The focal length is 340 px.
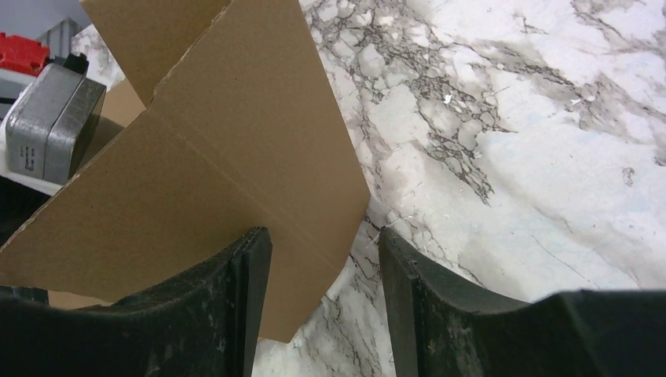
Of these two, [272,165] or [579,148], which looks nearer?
[272,165]

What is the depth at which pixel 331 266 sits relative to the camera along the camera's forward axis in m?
0.233

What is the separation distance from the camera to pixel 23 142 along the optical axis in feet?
0.478

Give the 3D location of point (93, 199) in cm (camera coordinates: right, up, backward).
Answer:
(-6.7, -0.2, -9.3)

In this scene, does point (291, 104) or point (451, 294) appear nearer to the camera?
point (451, 294)

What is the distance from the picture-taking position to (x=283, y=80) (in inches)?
5.41

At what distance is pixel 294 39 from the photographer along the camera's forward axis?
0.137m

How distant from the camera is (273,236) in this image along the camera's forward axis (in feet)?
0.540

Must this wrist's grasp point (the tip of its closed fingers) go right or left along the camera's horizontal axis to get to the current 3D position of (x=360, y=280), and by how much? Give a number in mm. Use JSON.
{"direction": "right", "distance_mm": 23}

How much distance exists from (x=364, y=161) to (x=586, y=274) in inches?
6.39

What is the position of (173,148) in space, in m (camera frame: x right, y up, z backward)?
(-0.050, 0.013, -0.105)

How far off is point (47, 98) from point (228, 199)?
0.096 metres

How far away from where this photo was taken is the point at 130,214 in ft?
0.340

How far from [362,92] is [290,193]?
0.556ft

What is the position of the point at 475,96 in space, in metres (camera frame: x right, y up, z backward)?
(0.109, 0.072, -0.262)

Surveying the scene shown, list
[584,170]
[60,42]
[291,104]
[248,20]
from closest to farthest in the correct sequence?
[248,20] < [291,104] < [584,170] < [60,42]

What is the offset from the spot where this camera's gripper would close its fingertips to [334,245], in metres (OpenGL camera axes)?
(0.005, -0.017, -0.077)

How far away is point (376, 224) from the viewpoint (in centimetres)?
25.2

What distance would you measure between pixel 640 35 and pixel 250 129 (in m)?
0.283

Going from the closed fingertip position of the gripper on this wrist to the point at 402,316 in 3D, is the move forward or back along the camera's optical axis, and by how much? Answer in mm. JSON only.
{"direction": "back", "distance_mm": 55}

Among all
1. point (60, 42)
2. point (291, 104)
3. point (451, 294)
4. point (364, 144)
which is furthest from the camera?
point (60, 42)

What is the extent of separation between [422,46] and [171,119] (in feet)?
0.840

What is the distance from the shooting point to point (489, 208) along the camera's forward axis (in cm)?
22.8

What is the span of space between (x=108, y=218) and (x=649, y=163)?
0.281 metres

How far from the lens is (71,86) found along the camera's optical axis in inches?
6.09

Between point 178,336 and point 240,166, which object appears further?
point 240,166

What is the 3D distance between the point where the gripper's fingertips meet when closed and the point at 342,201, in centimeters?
7.1
